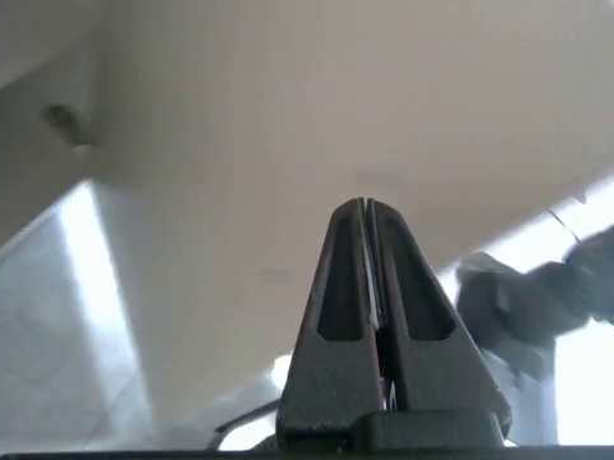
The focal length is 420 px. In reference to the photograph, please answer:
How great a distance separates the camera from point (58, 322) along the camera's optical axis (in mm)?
680

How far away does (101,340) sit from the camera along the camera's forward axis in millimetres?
694

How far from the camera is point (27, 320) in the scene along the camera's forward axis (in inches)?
26.15

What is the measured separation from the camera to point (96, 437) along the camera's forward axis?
638mm

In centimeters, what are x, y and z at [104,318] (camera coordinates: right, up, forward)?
(-33.7, -14.9, 71.4)

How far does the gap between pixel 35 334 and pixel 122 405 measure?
0.563 ft

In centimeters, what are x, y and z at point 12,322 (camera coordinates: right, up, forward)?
(-44.5, -14.1, 65.4)

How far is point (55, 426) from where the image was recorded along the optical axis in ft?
2.03

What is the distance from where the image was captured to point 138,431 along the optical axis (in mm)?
670

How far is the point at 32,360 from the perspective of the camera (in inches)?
25.31

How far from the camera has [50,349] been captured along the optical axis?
25.93 inches

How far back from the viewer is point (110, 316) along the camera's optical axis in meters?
0.72

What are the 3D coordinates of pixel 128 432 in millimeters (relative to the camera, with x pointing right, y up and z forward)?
(-279, -318, 663)
